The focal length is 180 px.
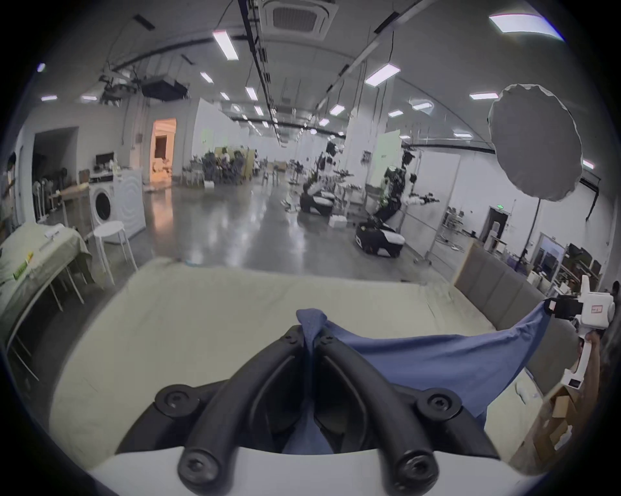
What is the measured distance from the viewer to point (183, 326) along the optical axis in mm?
486

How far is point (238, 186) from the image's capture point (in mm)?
5532

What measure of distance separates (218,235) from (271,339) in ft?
6.766

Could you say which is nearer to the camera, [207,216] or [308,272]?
[308,272]

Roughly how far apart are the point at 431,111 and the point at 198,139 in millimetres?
9482

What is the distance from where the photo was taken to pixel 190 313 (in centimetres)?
54.5

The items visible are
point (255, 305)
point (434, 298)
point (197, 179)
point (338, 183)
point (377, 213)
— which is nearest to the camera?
point (255, 305)

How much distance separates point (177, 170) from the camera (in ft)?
16.781

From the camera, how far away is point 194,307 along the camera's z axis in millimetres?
573

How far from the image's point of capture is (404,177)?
213.0cm

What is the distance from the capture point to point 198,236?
2.097 metres

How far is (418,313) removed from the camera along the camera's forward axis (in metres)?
0.782

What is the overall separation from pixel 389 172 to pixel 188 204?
3783 millimetres

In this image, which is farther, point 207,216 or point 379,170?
point 379,170

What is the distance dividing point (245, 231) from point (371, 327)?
7.429 feet

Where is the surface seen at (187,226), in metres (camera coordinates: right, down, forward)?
(-1.794, -0.325, 2.284)

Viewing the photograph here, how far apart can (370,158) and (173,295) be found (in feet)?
20.341

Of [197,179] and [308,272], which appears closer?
[308,272]

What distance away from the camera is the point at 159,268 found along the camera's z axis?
698mm

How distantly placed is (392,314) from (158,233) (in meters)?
2.742

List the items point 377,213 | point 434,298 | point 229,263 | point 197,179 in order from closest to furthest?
point 434,298 → point 229,263 → point 377,213 → point 197,179

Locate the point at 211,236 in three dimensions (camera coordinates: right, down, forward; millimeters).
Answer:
(-1290, -164, 2168)

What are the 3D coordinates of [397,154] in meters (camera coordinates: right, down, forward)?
(1.624, -1.787, 2.912)
